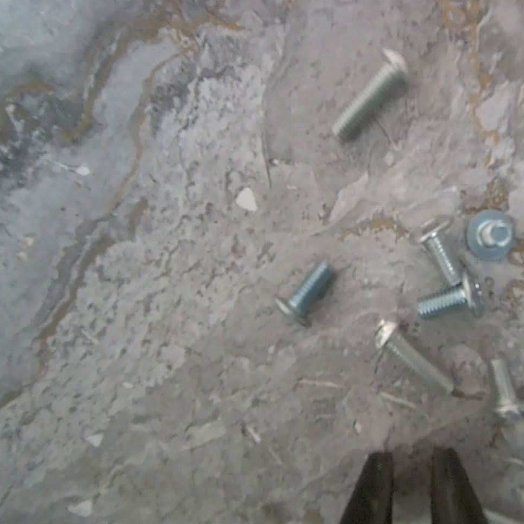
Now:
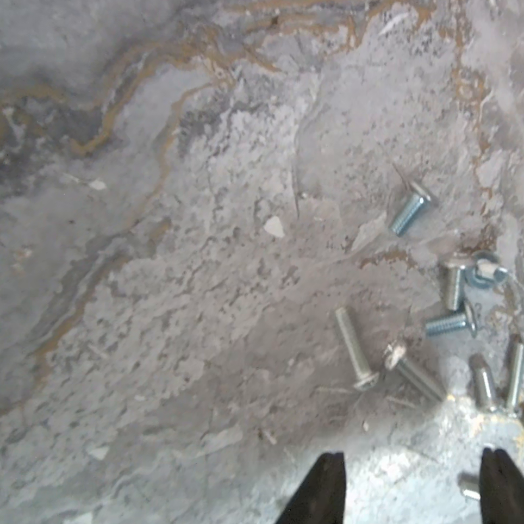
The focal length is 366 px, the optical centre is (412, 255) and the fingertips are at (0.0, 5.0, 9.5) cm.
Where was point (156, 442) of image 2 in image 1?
[144, 432]
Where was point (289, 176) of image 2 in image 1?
[259, 142]
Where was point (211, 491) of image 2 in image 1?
[197, 488]
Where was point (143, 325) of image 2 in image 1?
[127, 309]
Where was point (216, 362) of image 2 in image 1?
[196, 349]
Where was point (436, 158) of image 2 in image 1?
[423, 102]
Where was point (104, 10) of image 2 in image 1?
out of view
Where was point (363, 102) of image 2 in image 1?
[334, 48]
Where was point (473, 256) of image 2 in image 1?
[477, 217]
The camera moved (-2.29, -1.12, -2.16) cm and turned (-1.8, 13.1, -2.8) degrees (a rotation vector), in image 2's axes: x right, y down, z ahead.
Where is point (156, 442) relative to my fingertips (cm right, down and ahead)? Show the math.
In image 1: (144, 432)
Lens distortion: small
Corrected for the turn = (144, 432) rotated by (1.8, -13.1, 2.8) degrees = (-18, 440)
Shift in x = -18 - 156 = -174 px
Pixels from centre = -18 - 412 = -430 px
Depth = (focal length * move right - pixels from centre * move ahead) / shift = (366 * (-2.29) - (-430) * (-2.16)) / (-174) = (-838.14 - 928.8) / (-174) = -1766.94 / (-174) = 10.2 cm
Right of the camera ~ -7.1 cm
Down from the camera ~ 4.9 cm
Offset = (right, down, depth) - fingertips = (-7.1, 4.9, 10.2) - (0.0, 5.0, 9.5) = (-7.1, -0.1, 0.7) cm
Between the fingers? no
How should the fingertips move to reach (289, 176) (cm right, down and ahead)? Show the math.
In image 1: (259, 142)
Lens distortion: small
Corrected for the turn = (259, 142) rotated by (1.8, -13.1, 2.8) degrees = (153, 102)
Shift in x = 153 - 289 = -136 px
Pixels from centre = 153 - 412 = -259 px
Depth = (focal length * move right - pixels from centre * move ahead) / shift = (366 * (-2.29) - (-259) * (-2.16)) / (-136) = (-838.14 - 559.44) / (-136) = -1397.58 / (-136) = 10.3 cm
Right of the camera = (x - centre x) * depth / focal length = (289 - 412) * 10.3 / 366 = -3.5 cm
Down from the camera = (y - centre y) * depth / focal length = (176 - 255) * 10.3 / 366 = -2.2 cm
Offset = (right, down, depth) - fingertips = (-3.5, -2.2, 10.3) - (0.0, 5.0, 9.5) = (-3.5, -7.2, 0.8) cm
Between the fingers? no
